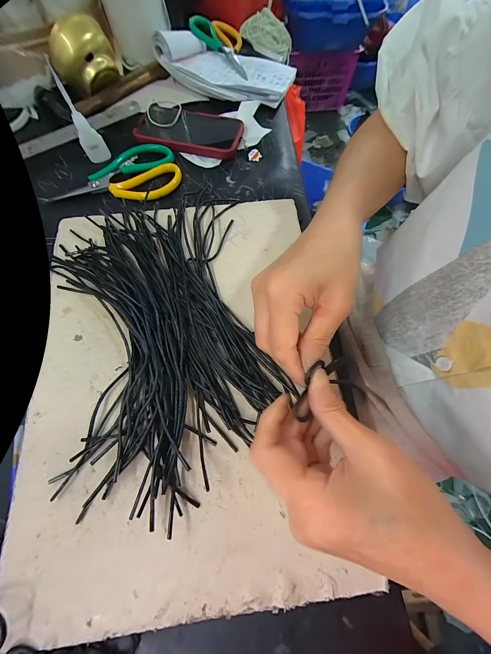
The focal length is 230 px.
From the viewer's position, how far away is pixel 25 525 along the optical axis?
0.191 metres

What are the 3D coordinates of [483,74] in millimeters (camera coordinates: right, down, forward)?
(169, -180, 166)

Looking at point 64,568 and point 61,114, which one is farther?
point 61,114

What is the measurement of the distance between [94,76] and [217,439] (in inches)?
22.87

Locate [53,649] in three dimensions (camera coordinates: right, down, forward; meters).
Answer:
(-0.137, 0.231, 0.167)

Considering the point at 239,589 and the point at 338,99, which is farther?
the point at 338,99

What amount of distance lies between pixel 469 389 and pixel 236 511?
8.56 inches

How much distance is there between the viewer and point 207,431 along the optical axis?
0.697ft

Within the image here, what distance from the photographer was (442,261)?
196 millimetres

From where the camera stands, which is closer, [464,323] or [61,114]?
[464,323]

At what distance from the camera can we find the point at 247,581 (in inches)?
7.05

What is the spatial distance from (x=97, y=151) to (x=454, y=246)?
47.0cm

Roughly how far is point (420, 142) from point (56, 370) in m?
0.402

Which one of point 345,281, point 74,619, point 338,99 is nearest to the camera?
point 345,281

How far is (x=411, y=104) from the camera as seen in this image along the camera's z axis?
20.2 centimetres

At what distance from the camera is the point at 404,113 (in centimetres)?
20.5

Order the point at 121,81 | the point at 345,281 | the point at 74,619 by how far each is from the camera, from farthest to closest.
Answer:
1. the point at 121,81
2. the point at 74,619
3. the point at 345,281

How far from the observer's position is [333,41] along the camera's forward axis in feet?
4.321

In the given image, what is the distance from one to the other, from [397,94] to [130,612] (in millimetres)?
475

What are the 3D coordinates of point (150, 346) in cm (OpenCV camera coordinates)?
(-9.3, 1.9, 22.6)

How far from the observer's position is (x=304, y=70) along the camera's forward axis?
1.523 metres

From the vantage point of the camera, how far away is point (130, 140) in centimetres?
39.5

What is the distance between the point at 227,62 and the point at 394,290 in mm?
539
